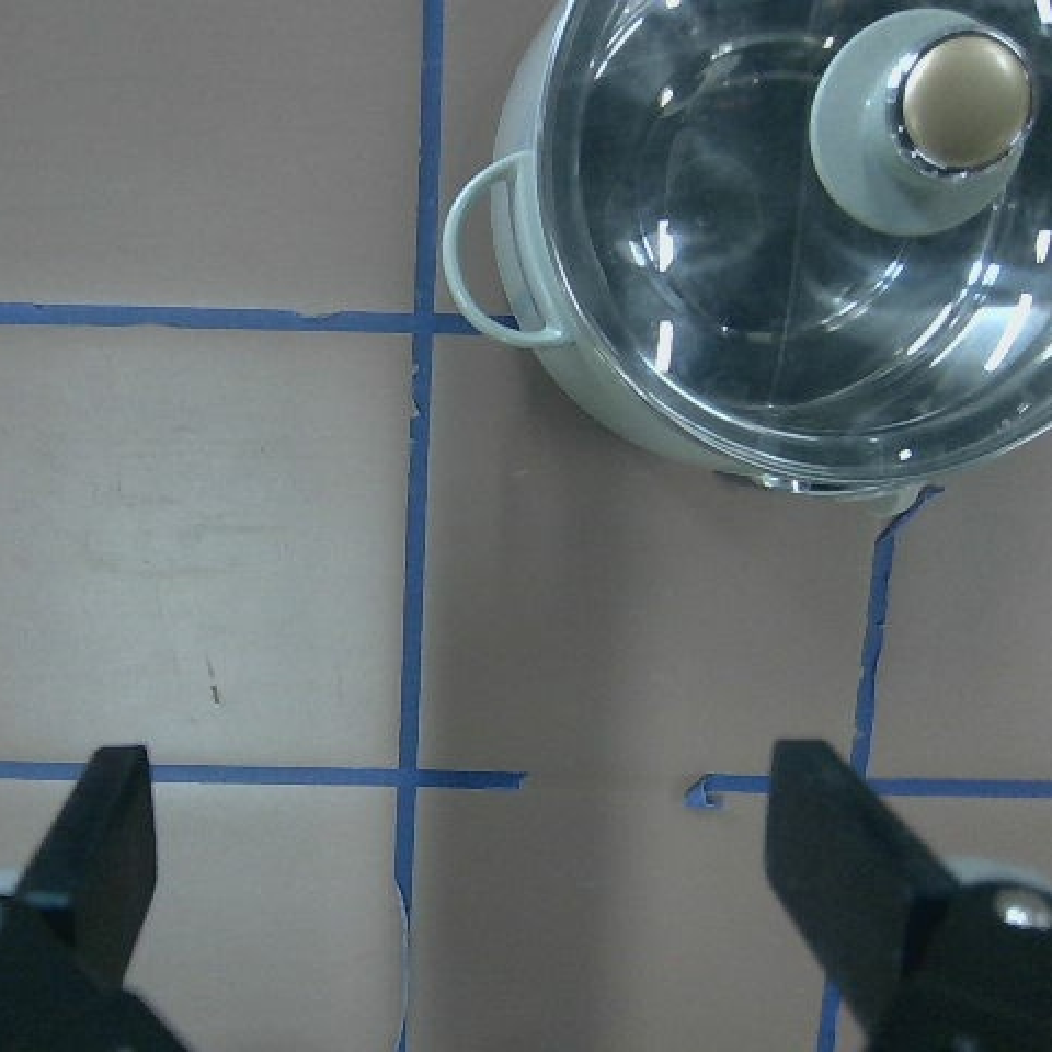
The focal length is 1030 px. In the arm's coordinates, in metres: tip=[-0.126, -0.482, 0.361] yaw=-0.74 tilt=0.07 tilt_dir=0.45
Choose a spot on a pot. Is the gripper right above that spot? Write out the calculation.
Pot: at (783, 213)
Spot straight below the gripper: (406, 496)
Offset right in the picture ≈ 0.166 m
Offset up in the picture ≈ 0.127 m
Picture right, in the arm's axes = (cos(yaw), sin(yaw)) = (cos(-0.74), sin(-0.74)) = (0.738, -0.674)
Picture up, in the arm's axes = (-sin(yaw), cos(yaw)) = (0.674, 0.738)
Move = offset right * picture right + offset up * picture up = 0.166 * (0.738, -0.674) + 0.127 * (0.674, 0.738) = (0.208, -0.018) m
New position = tip + move = (-0.126, -0.482) + (0.208, -0.018) = (0.082, -0.500) m
Distance to move = sqrt(0.208^2 + (-0.018)^2) = 0.209 m
Lined up (within 0.02 m)? 0.209 >= 0.02, so no
